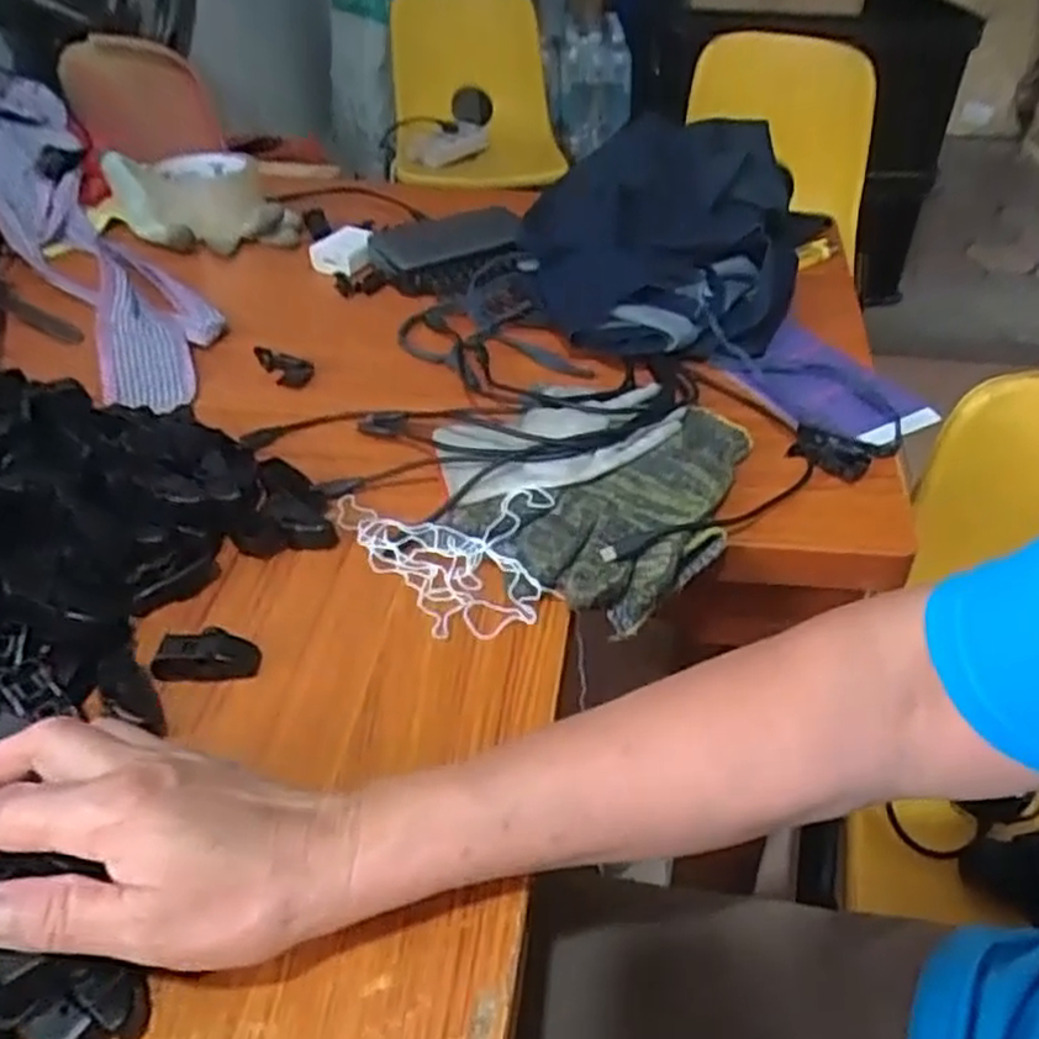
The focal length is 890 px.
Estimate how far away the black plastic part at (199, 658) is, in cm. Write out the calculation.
Edge pixels: (151, 660), (262, 660)
Real size ≈ 5.3 cm
Size in the image = 262 − 151 = 111 px
Distance from the camera = focal length × real size ÷ size in the image = 890 × 5.3 ÷ 111 = 42.5 cm
